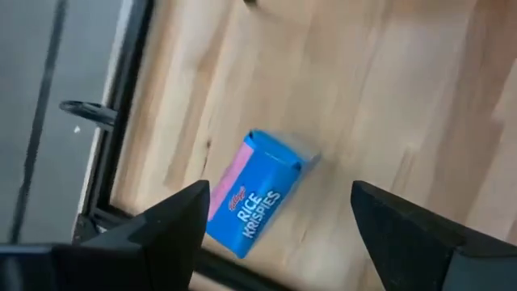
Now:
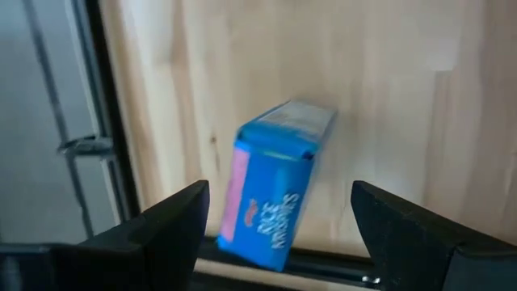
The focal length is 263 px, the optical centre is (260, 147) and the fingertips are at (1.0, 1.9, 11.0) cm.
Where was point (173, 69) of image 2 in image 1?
[197, 76]
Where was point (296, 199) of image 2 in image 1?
[276, 197]
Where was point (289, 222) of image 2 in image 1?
[264, 217]
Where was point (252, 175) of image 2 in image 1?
[250, 167]
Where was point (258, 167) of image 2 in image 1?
[257, 163]
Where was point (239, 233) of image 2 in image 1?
[220, 214]
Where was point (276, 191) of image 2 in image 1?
[264, 186]
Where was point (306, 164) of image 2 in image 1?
[294, 173]
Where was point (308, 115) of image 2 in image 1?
[300, 146]
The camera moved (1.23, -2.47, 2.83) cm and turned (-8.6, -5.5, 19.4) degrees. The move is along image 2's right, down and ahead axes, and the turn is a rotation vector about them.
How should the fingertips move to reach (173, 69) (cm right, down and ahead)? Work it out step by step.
Same point in image 1: (197, 76)
Lens distortion: small
With the camera's turn undone = (197, 76) rotated by (8.6, 5.5, -19.4) degrees = (193, 56)
Parallax in x = 193 − 173 = 20 px
Pixels from centre = 193 − 260 = -67 px
Depth = (focal length × move right − pixels from centre × move ahead) ÷ parallax = (263 × 1.23 − (-67) × 2.83) ÷ 20 = (323.49 − (-189.61)) ÷ 20 = 513.1 ÷ 20 = 25.7 cm
Right of the camera = (x − centre x) × depth ÷ focal length = (173 − 260) × 25.7 ÷ 263 = -8.5 cm
Down from the camera = (y − centre y) × depth ÷ focal length = (69 − 147) × 25.7 ÷ 263 = -7.6 cm
From the fingertips = (right, down, depth) − fingertips = (-8.5, -7.6, 25.7) − (1.0, 1.9, 11.0) = (-9.5, -9.5, 14.7) cm
Would closing now pinch that exact spot? no
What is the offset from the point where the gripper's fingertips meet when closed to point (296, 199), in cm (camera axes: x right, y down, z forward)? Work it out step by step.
Same point in image 1: (276, 197)
Lens distortion: small
With the camera's turn undone = (276, 197) rotated by (8.6, 5.5, -19.4) degrees = (310, 146)
Parallax in y = 146 − 199 = -53 px
Pixels from centre = 146 − 147 = -1 px
Depth = (focal length × move down − pixels from centre × move ahead) ÷ parallax = (263 × (-2.47) − (-1) × 2.83) ÷ (-53) = (-649.61 − (-2.83)) ÷ (-53) = -646.78 ÷ (-53) = 12.2 cm
Right of the camera = (x − centre x) × depth ÷ focal length = (296 − 260) × 12.2 ÷ 263 = 1.7 cm
Down from the camera = (y − centre y) × depth ÷ focal length = (199 − 147) × 12.2 ÷ 263 = 2.4 cm
From the fingertips = (right, down, depth) − fingertips = (1.7, 2.4, 12.2) − (1.0, 1.9, 11.0) = (0.7, 0.5, 1.2) cm
Would closing now pinch that exact spot? maybe
